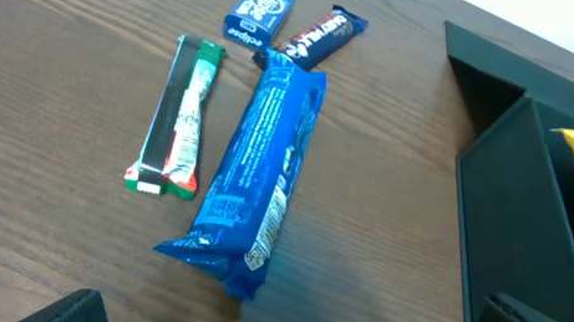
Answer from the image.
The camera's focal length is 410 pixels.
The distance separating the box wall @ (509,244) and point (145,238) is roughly 21.8 centimetres.
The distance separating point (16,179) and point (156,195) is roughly 7.1 centimetres.
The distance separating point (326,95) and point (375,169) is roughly 7.7 centimetres.
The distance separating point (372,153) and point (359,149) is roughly 1.2 centimetres.
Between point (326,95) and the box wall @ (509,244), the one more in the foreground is the box wall @ (509,244).
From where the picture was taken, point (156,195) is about 23.1 centimetres away.
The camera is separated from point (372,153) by 31.3 centimetres.
